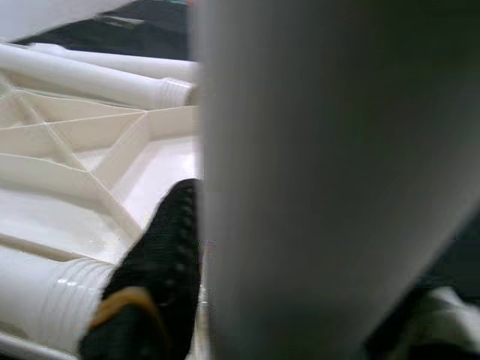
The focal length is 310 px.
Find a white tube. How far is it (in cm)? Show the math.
Pixel: (140, 91)
Opposite edges: (90, 93), (96, 65)
Span in pixels = sqrt((96 - 90)**2 + (93 - 65)**2) = 29 px
Real span ~ 3.2 cm
Distance = focal length * real span / span in pixels = 310 * 3.2 / 29 = 34.2 cm
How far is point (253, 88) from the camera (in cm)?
4.0
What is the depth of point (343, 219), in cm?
4.8
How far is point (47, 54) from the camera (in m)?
0.36
